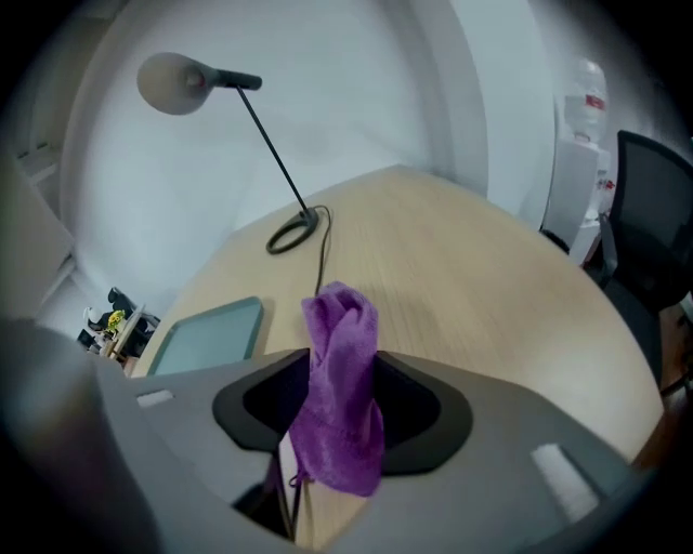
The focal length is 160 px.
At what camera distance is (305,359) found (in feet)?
0.278

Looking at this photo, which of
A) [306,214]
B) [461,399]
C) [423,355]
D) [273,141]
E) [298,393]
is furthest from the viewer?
[273,141]

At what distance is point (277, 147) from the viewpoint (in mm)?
565

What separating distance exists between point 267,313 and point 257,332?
3.2cm

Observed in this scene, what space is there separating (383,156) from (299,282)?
0.645m

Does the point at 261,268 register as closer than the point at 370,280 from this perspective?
No

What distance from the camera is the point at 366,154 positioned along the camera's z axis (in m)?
0.587

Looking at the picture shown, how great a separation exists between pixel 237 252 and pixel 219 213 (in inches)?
18.27

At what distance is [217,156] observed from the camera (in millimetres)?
549

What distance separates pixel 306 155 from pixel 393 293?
0.693 meters

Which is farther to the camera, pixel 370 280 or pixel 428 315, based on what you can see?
pixel 370 280

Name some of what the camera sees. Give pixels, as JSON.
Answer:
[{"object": "cloth", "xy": [341, 334]}]

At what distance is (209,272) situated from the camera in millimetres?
493

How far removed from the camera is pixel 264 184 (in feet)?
2.176

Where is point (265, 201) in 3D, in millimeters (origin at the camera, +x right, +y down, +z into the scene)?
(-388, -337, 715)

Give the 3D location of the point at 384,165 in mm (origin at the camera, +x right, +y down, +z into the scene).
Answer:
(165, -448, 611)

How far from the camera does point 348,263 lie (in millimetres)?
240

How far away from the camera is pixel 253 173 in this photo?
24.72 inches
